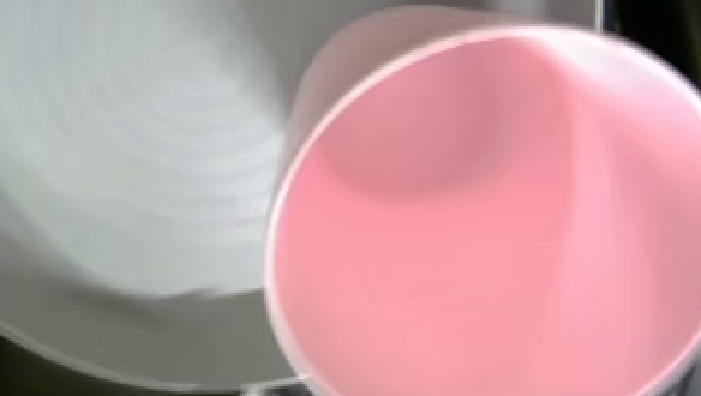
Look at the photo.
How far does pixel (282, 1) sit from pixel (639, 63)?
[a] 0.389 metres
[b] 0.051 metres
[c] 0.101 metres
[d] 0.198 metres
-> [c]
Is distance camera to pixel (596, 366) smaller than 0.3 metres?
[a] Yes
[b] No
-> [a]
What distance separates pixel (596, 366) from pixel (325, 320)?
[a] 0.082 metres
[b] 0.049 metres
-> [b]
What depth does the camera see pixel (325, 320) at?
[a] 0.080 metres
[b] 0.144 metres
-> [b]
